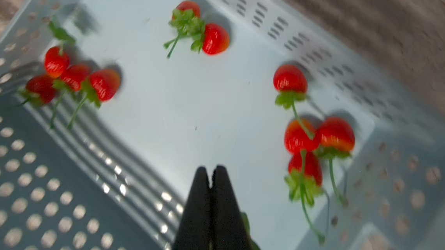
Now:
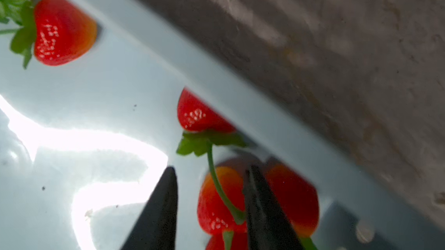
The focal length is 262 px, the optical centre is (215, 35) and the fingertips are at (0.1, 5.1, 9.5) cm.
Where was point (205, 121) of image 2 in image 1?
[289, 86]
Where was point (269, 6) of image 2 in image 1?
[328, 37]
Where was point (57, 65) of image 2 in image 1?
[211, 55]
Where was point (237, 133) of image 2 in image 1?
[309, 97]
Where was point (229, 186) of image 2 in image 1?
[305, 123]
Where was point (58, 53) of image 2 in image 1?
[213, 49]
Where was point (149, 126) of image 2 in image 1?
[256, 91]
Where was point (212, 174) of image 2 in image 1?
[294, 118]
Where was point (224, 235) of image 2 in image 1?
[300, 152]
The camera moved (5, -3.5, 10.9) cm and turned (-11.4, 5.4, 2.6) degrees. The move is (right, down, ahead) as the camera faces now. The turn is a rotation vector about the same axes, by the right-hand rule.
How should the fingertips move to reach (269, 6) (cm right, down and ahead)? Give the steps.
Match in image 1: (328, 37)
Lens distortion: small
Without the rotation = (328, 37) rotated by (11.4, -5.4, -2.6) degrees = (300, -19)
Shift in x = 300 - 269 = 31 px
Pixels from centre = 300 - 215 = 85 px
Depth = (focal length * move right - pixels from centre * move ahead) / shift = (262 * 5 - 85 * 10.9) / 31 = (1310 - 926.5) / 31 = 383.5 / 31 = 12.4 cm
Right of the camera = (x - centre x) * depth / focal length = (269 - 215) * 12.4 / 262 = 2.6 cm
Down from the camera = (y - centre y) * depth / focal length = (6 - 35) * 12.4 / 262 = -1.4 cm
Offset = (right, down, depth) - fingertips = (2.6, -1.4, 12.4) - (0.1, 5.1, 9.5) = (2.5, -6.5, 2.9) cm
Between the fingers? no
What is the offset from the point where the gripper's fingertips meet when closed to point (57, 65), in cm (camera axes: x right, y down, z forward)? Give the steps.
Match in image 1: (211, 55)
Lens distortion: small
Without the rotation = (211, 55) rotated by (11.4, -5.4, -2.6) degrees = (186, 3)
Shift in x = 186 - 57 = 129 px
Pixels from centre = 186 - 215 = -29 px
Depth = (focal length * move right - pixels from centre * move ahead) / shift = (262 * 5 - (-29) * 10.9) / 129 = (1310 - (-316.1)) / 129 = 1626.1 / 129 = 12.6 cm
Right of the camera = (x - centre x) * depth / focal length = (57 - 215) * 12.6 / 262 = -7.6 cm
Down from the camera = (y - centre y) * depth / focal length = (65 - 35) * 12.6 / 262 = 1.4 cm
Offset = (right, down, depth) - fingertips = (-7.6, 1.4, 12.6) - (0.1, 5.1, 9.5) = (-7.7, -3.7, 3.1) cm
Between the fingers? no
